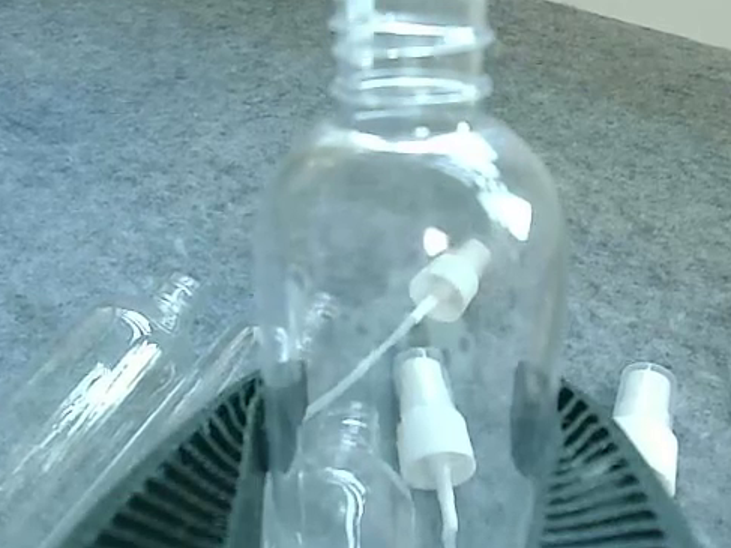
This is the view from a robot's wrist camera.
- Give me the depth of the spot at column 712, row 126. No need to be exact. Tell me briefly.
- Depth: 34 cm.
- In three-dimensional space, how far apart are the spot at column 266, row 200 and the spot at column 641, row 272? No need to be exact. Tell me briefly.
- 16 cm
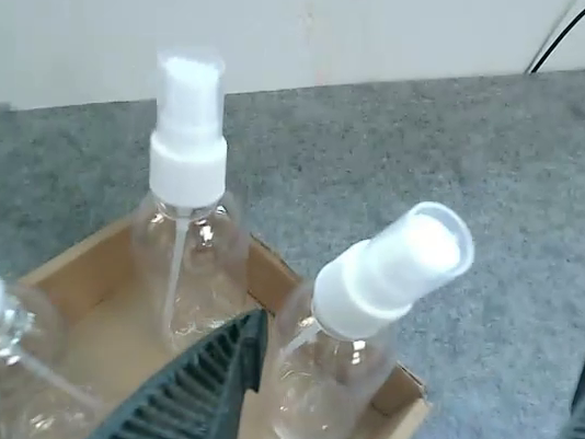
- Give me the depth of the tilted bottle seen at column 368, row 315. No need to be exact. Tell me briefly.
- Depth: 12 cm.
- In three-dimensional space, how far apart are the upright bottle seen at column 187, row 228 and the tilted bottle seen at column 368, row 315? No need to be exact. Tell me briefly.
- 7 cm
